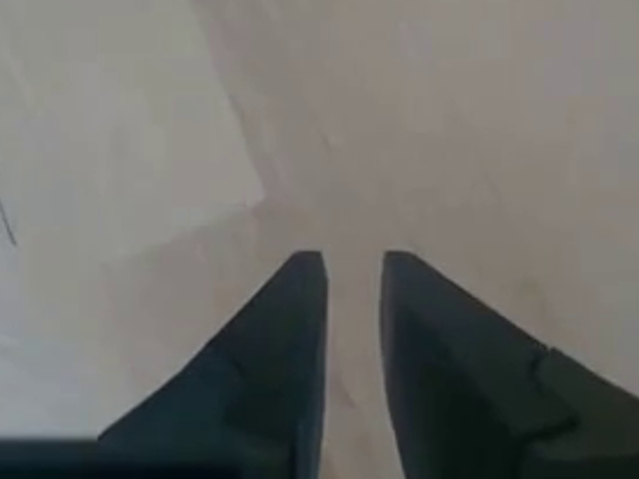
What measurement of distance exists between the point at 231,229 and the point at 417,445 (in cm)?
9.2

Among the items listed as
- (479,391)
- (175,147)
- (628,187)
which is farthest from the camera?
(175,147)

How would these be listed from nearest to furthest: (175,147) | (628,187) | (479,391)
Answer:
1. (479,391)
2. (628,187)
3. (175,147)

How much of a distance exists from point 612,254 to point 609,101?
0.102 ft

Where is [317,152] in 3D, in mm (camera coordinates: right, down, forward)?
(-1, -20, 168)

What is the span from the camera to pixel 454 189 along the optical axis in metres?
0.162

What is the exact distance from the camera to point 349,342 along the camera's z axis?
16.8cm

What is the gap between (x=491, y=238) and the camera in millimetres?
161

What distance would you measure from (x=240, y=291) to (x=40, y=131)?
6.5 centimetres

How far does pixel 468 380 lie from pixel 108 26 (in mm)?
141

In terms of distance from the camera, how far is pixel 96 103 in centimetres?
18.0

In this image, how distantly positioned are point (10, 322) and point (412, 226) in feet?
0.337

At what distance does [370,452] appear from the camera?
16.8cm

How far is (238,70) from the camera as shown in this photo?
0.564 ft

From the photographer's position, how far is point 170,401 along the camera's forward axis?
0.211 feet

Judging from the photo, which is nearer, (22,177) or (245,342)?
(245,342)

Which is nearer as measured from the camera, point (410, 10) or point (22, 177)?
point (410, 10)

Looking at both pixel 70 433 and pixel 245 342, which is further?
pixel 70 433

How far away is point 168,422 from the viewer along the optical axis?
61mm

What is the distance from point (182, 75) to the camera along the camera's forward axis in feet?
0.574

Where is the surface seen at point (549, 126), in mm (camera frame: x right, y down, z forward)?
(47, -23, 157)

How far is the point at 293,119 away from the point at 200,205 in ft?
0.097

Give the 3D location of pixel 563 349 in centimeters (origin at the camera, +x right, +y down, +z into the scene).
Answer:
(4.9, 2.2, 15.8)
